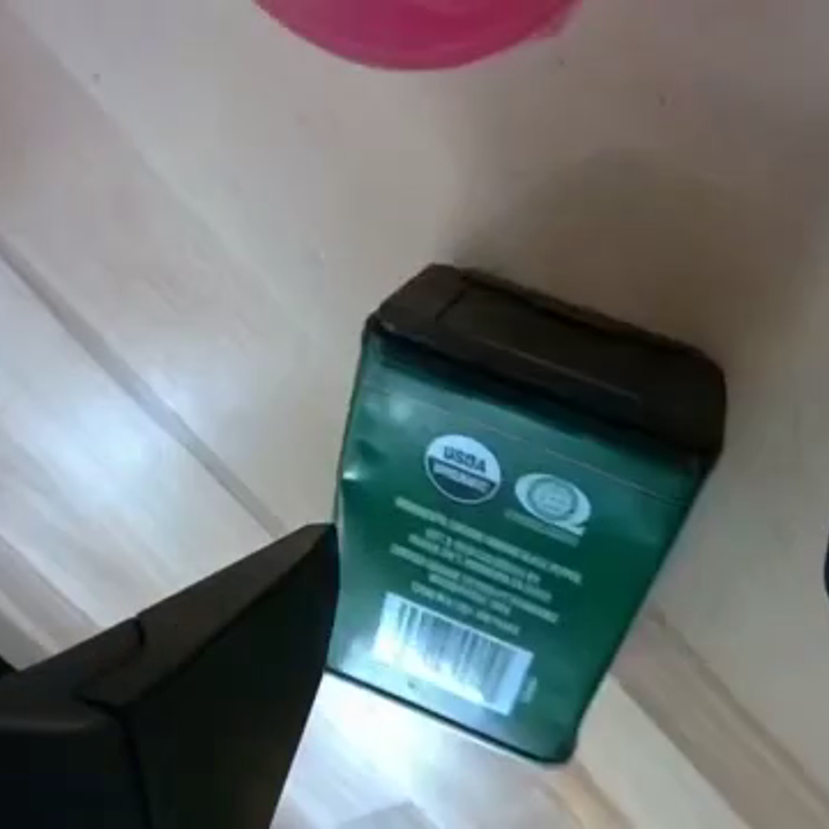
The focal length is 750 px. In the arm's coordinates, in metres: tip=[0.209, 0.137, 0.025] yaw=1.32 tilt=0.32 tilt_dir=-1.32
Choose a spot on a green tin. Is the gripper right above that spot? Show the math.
Green tin: at (521, 542)
Where the gripper would land: (595, 517)
Gap right in the picture ≈ -0.012 m
Gap up in the picture ≈ -0.008 m
Picture right, in the arm's axes = (cos(yaw), sin(yaw)) = (cos(1.32), sin(1.32)) = (0.248, 0.969)
Picture up, in the arm's axes = (-sin(yaw), cos(yaw)) = (-0.969, 0.248)
Move = gap right × picture right + gap up × picture up = -0.012 × (0.248, 0.969) + (-0.008) × (-0.969, 0.248) = (0.005, -0.014) m
New position = tip + move = (0.209, 0.137) + (0.005, -0.014) = (0.214, 0.123) m
Distance to move = √(0.005² + (-0.014)²) = 0.015 m
Lined up (within 0.02 m)? 0.015 < 0.02, so yes
